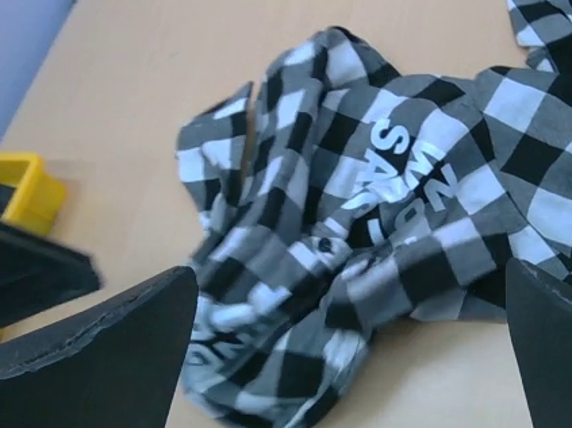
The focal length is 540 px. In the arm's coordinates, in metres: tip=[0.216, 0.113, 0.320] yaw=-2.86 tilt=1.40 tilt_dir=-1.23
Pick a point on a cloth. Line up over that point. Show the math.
Cloth: at (387, 197)
Going straight down, the gripper lands at: (493, 422)
Gap right in the picture ≈ -0.061 m
Gap up in the picture ≈ 0.176 m
Picture right, in the arm's axes = (cos(yaw), sin(yaw)) = (cos(-2.86), sin(-2.86)) = (-0.961, -0.278)
Picture up, in the arm's axes = (-sin(yaw), cos(yaw)) = (0.278, -0.961)
Move = gap right × picture right + gap up × picture up = -0.061 × (-0.961, -0.278) + 0.176 × (0.278, -0.961) = (0.108, -0.152) m
New position = tip + move = (0.216, 0.113) + (0.108, -0.152) = (0.324, -0.039) m
Length of the move = √(0.108² + (-0.152)²) = 0.186 m
Lined up already (within 0.02 m)? 0.186 ≥ 0.02, so no
